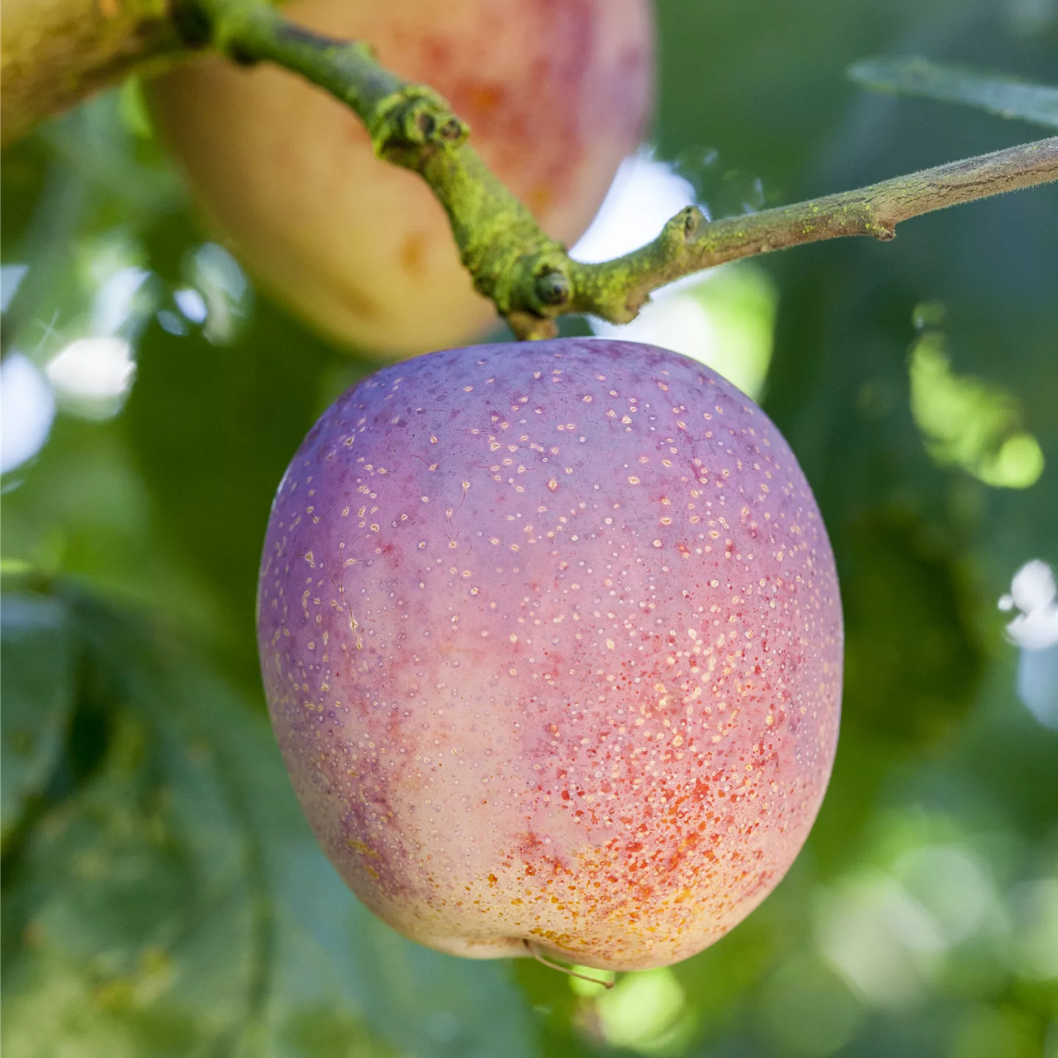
How wide is the plum on branch at 555,649, so I know how far to open the claw?
1) 20 mm
2) 43 mm
-> 2)
